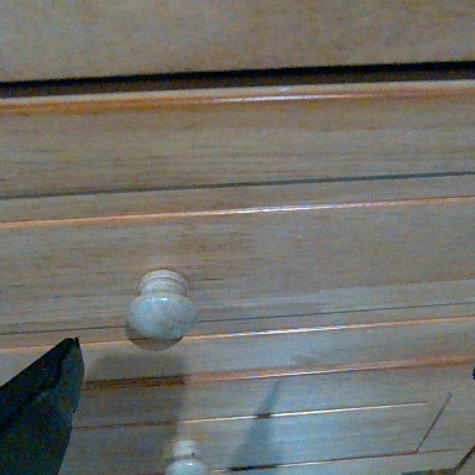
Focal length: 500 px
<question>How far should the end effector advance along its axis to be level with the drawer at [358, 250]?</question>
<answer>It's 0.070 m.</answer>
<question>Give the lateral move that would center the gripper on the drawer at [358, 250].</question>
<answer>My estimate is 0.034 m to the right.</answer>
